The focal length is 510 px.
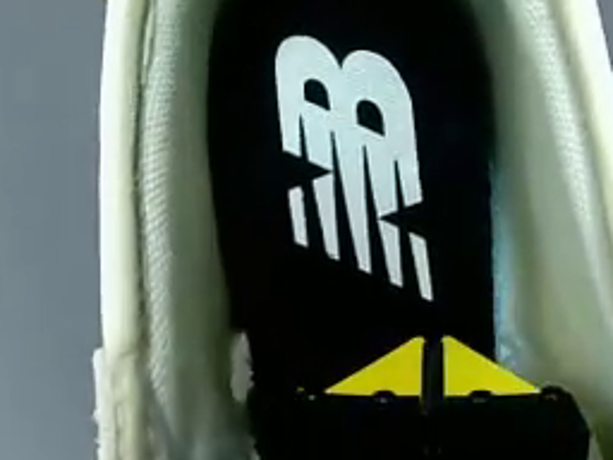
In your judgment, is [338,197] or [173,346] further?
[338,197]

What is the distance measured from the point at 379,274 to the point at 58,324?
125 mm

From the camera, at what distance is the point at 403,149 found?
10.0 cm

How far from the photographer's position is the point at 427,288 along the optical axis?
0.11m

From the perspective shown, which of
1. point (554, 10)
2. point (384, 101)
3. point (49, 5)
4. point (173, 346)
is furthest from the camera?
point (49, 5)

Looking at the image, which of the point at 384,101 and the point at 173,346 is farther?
the point at 384,101

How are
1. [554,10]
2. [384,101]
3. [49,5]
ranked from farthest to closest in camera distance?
[49,5] > [384,101] > [554,10]

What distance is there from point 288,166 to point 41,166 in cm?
10.8

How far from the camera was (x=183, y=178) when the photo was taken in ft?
0.26

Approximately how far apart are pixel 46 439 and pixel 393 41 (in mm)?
198

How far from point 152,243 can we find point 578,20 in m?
0.06

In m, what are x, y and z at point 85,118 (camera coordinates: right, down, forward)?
(-0.077, -0.034, 0.157)

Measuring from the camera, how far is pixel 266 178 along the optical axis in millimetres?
108

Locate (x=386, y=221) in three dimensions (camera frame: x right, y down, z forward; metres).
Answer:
(0.017, -0.002, 0.105)

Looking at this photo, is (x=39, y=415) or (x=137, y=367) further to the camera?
(x=39, y=415)

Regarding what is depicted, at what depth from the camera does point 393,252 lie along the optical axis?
0.353 ft

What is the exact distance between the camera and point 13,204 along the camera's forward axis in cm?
16.7

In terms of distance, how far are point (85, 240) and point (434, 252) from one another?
117mm

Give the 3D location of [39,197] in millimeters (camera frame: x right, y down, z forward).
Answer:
(-98, -8, 164)

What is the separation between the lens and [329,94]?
101 millimetres

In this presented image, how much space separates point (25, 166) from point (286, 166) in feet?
0.38

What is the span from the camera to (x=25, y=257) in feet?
0.55

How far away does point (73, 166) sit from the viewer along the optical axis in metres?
0.16
